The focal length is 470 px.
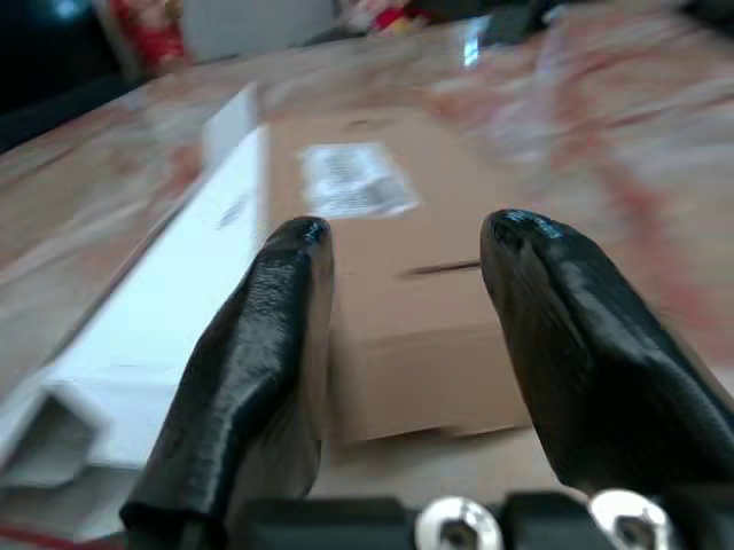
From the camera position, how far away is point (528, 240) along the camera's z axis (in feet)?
0.252

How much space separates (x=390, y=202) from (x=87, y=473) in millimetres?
165

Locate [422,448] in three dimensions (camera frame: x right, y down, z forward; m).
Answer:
(0.020, 0.058, 0.153)

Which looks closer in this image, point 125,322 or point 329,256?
point 329,256

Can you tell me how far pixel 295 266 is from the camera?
0.229 ft

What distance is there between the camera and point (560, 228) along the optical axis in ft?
0.256

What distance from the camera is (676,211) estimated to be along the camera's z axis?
24.8cm

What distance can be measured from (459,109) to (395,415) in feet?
1.251

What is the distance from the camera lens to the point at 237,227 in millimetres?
233

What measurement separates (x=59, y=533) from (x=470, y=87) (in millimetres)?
509

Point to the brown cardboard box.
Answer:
[390,230]

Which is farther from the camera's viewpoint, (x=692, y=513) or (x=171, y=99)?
(x=171, y=99)

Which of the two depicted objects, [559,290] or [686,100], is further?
[686,100]

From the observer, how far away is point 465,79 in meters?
0.543

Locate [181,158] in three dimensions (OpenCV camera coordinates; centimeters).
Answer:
(-18.9, -11.9, 49.1)

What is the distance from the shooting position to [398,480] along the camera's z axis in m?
0.147

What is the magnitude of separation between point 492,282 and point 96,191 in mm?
470

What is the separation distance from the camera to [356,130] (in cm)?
32.9
